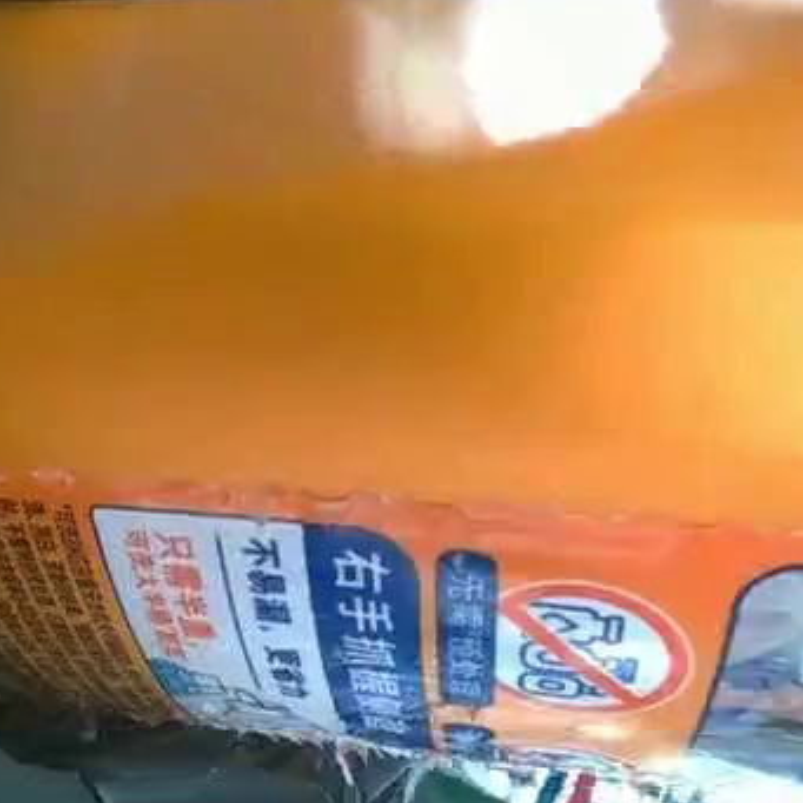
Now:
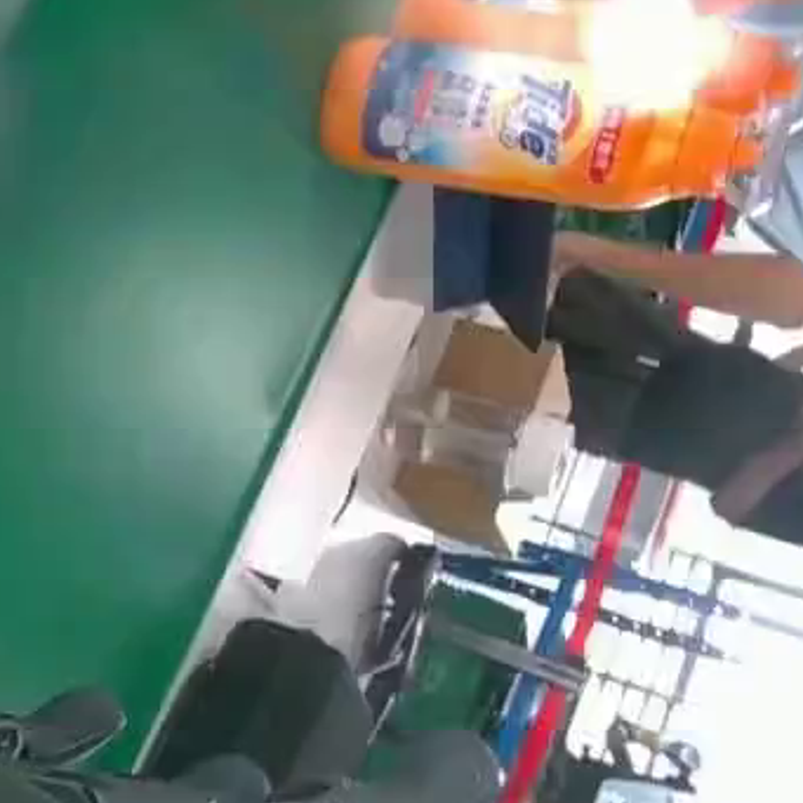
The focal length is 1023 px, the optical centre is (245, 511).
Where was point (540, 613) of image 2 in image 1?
out of view
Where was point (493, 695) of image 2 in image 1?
out of view
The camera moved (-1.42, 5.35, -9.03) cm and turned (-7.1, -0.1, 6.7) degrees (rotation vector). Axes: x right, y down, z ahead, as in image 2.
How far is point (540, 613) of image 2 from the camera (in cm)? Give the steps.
Match in image 1: out of view, so can't triangulate
Depth by eye ≈ 277.5 cm
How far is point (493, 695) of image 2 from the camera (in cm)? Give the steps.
Match in image 1: out of view, so can't triangulate
Depth by eye ≈ 268.6 cm
